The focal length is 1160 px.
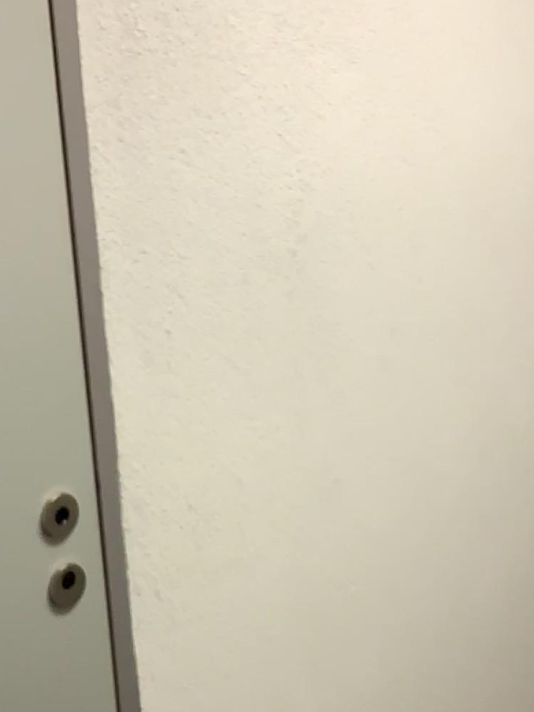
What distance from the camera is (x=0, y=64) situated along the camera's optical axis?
1152 millimetres

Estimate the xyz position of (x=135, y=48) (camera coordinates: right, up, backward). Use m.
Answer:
(-0.14, 0.33, -1.29)

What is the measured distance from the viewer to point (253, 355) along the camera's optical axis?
1504mm

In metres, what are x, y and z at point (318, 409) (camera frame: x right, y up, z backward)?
(0.07, -0.08, -1.63)

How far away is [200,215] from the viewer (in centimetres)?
140

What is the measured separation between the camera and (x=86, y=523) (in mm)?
1299

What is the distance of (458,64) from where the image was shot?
71.4 inches

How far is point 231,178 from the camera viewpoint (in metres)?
1.43

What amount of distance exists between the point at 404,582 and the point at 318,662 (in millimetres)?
241

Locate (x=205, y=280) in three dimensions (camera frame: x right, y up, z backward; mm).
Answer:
(-75, 91, -1416)

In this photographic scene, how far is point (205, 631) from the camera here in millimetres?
1489

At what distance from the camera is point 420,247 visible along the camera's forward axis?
1.79m

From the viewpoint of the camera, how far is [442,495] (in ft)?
6.33
